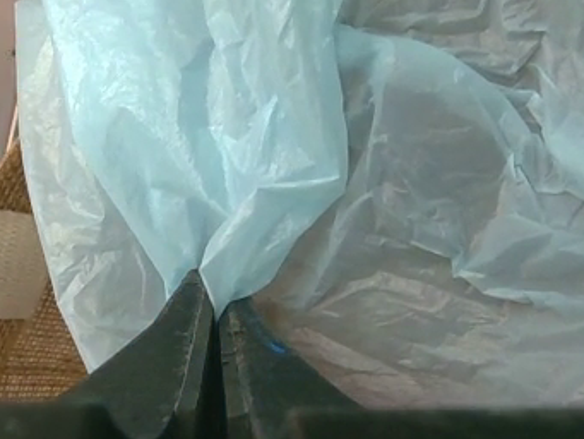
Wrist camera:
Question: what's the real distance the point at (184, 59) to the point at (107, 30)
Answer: approximately 2.2 centimetres

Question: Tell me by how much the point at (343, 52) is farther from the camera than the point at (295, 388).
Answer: approximately 7.1 centimetres

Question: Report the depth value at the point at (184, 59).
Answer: approximately 14.9 centimetres

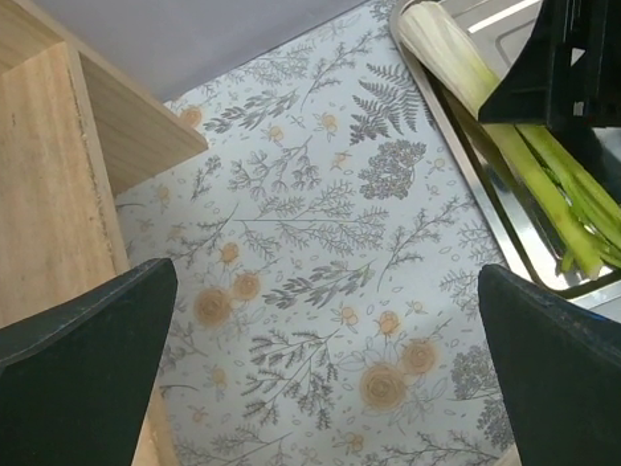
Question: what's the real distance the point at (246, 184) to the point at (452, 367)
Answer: approximately 26.6 centimetres

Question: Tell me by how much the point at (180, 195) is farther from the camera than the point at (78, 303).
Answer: approximately 45.0 centimetres

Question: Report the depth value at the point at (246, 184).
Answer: approximately 53.8 centimetres

